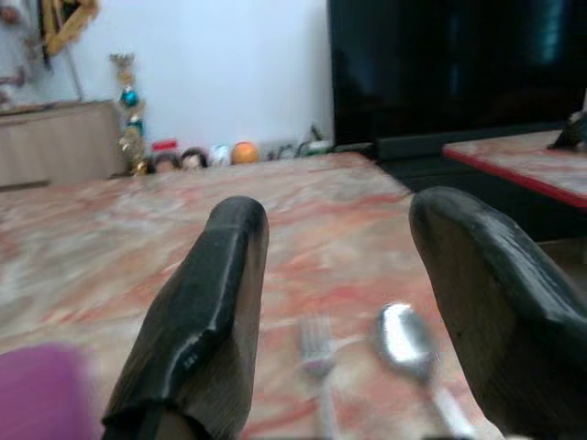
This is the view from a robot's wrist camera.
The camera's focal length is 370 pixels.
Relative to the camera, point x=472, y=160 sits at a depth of 79 centimeters.
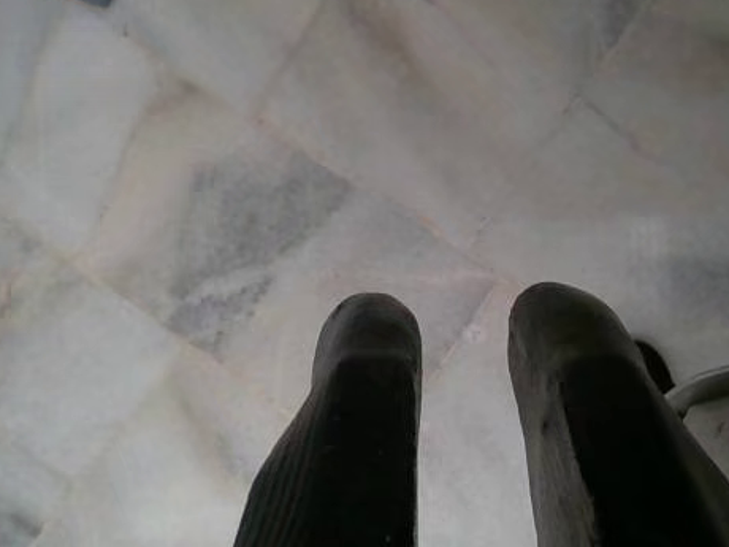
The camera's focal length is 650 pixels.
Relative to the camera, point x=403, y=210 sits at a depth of 67 centimeters.
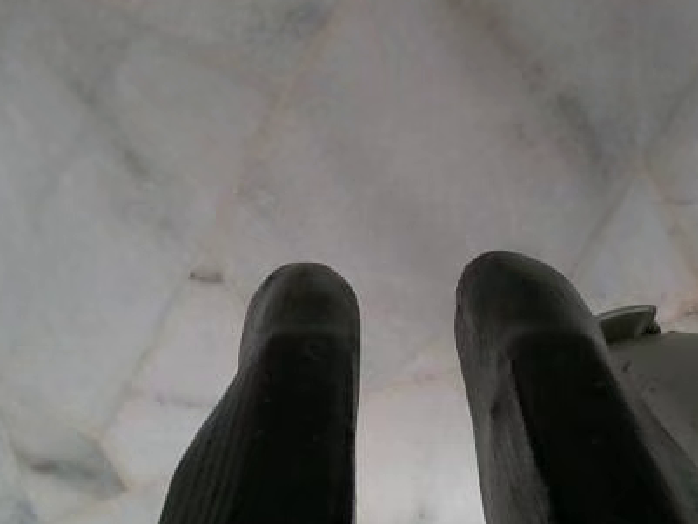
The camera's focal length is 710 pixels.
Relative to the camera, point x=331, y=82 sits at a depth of 64 centimeters.
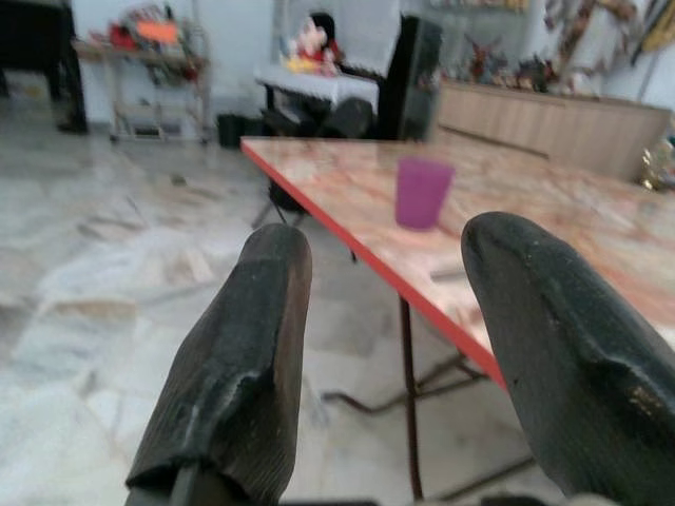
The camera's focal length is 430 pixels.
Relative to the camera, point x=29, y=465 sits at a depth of 95 centimeters.
